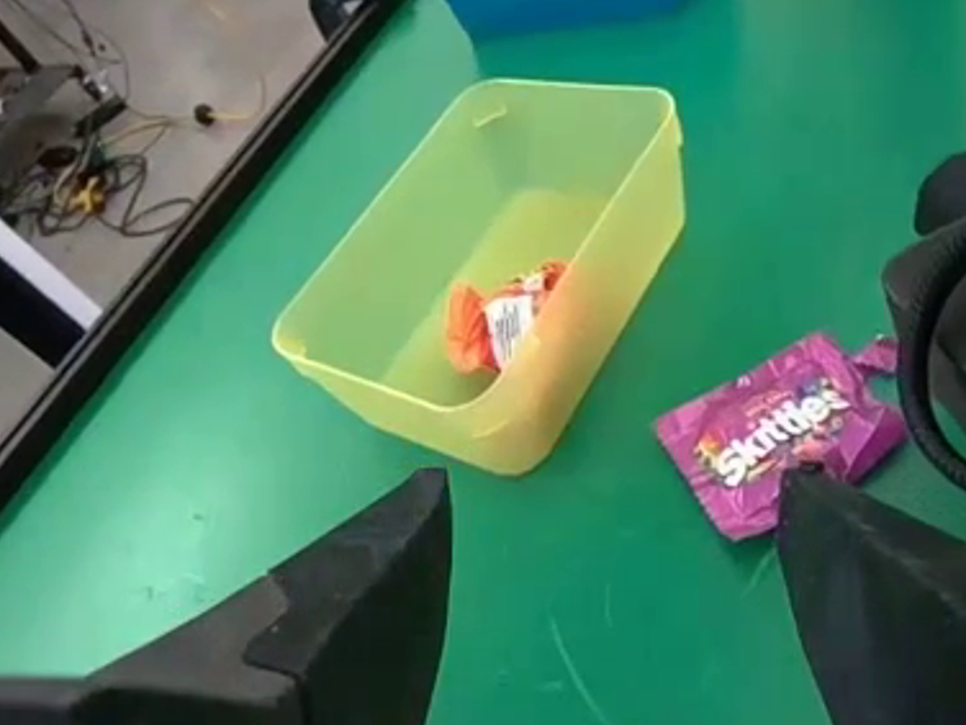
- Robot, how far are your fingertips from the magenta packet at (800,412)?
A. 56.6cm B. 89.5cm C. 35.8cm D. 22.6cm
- D.
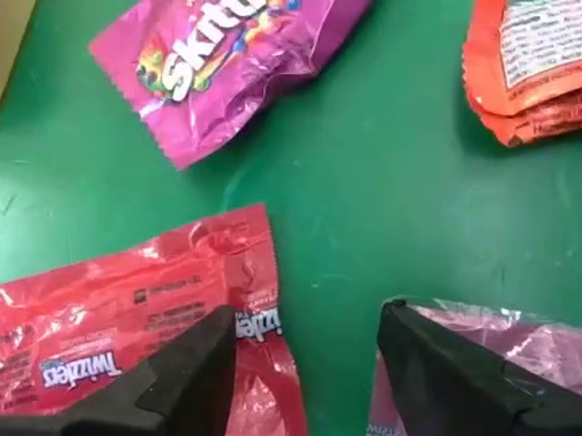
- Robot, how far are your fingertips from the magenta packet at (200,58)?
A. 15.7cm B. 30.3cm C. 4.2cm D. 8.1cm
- D.
